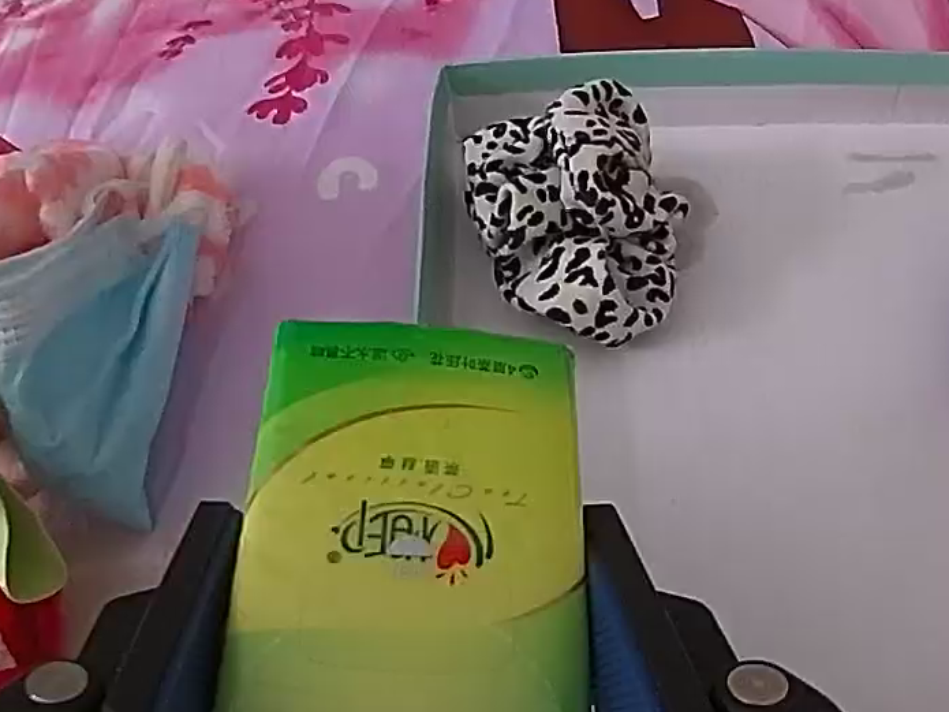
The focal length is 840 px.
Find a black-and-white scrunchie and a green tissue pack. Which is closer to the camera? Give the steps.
Black-and-white scrunchie: pixel (574, 217), depth ≈ 20.8 cm
Green tissue pack: pixel (407, 593), depth ≈ 9.9 cm
Comparison: 9.9 < 20.8
Answer: green tissue pack
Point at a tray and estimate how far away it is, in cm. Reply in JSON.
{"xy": [938, 544], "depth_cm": 16.6}
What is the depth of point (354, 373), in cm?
11.9
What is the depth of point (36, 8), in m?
0.410
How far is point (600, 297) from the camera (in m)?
0.201
